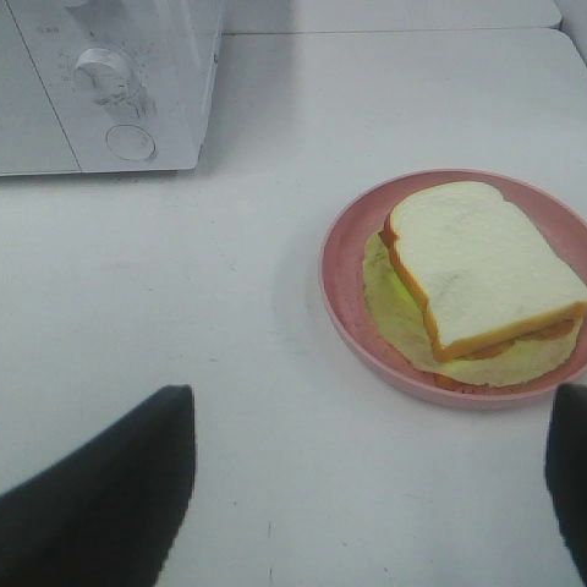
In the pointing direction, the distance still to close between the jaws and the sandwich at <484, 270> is 0.275 metres.
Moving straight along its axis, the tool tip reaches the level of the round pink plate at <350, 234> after 0.343 metres.
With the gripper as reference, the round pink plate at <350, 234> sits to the left.
